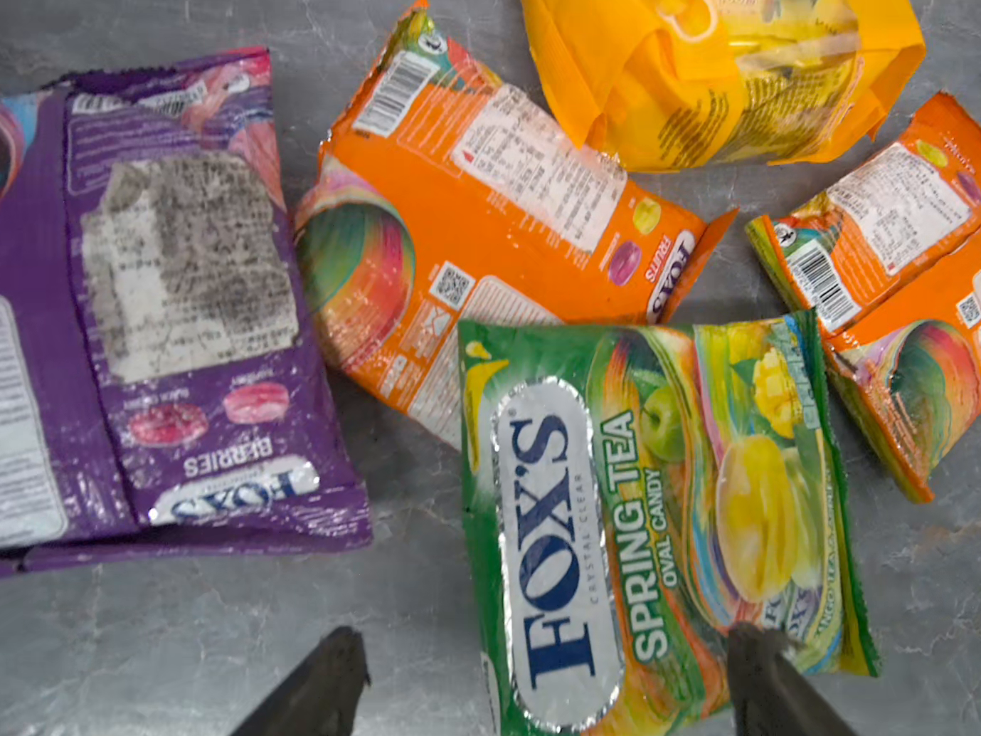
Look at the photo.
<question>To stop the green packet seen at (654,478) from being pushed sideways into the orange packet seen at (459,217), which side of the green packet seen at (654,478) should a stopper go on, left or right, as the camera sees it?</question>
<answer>Left</answer>
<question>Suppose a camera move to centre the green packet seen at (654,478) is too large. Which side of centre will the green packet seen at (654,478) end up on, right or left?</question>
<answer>Left</answer>
